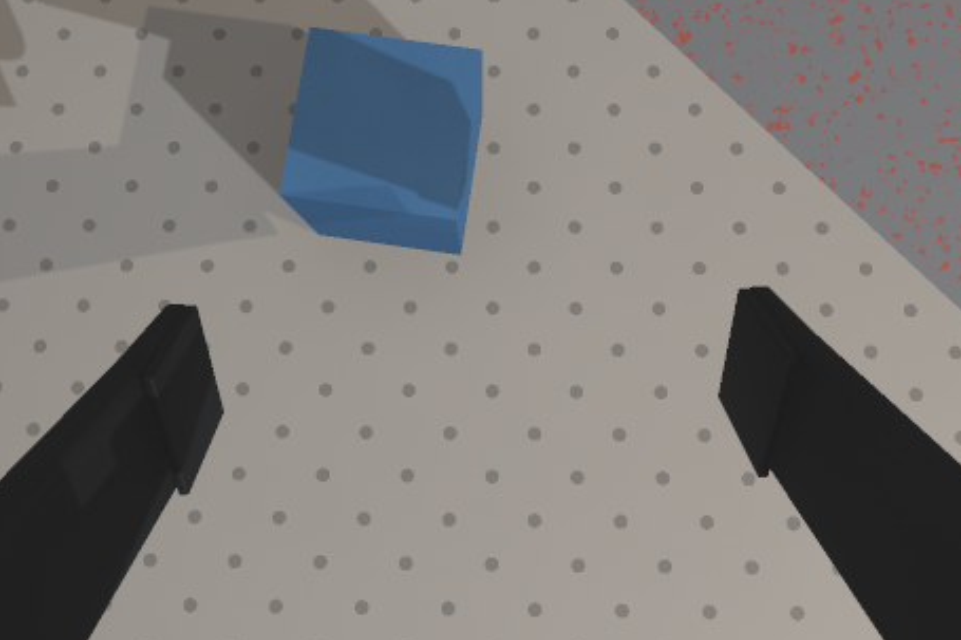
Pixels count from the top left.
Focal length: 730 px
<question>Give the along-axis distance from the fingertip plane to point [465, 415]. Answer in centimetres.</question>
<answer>6.4</answer>
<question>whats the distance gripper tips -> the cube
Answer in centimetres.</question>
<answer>7.6</answer>
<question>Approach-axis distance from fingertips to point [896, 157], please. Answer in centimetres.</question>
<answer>10.9</answer>
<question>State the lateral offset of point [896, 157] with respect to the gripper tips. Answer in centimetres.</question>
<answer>right: 13.6</answer>
